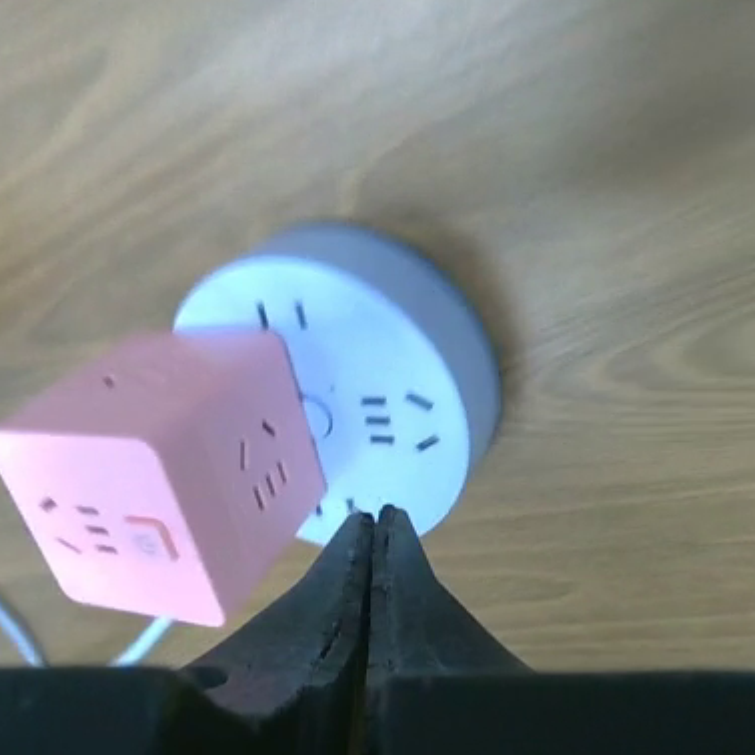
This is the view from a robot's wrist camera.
Does the pink cube socket at (159, 473) surpass 6 centimeters in width?
[A] No
[B] Yes
Answer: B
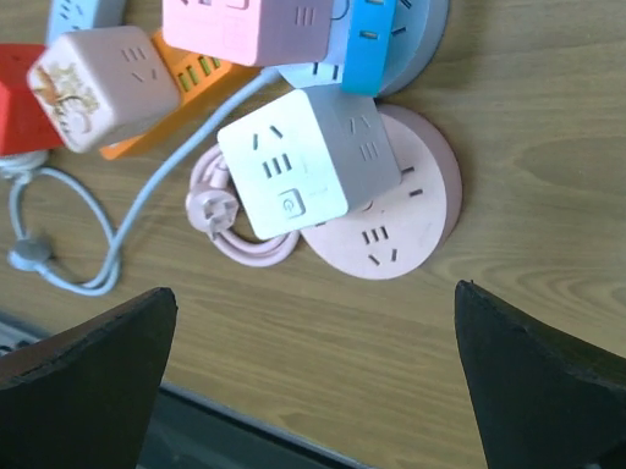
Does the white cube at (100, 79) surpass 4.9 centimeters in width?
[A] No
[B] Yes
Answer: B
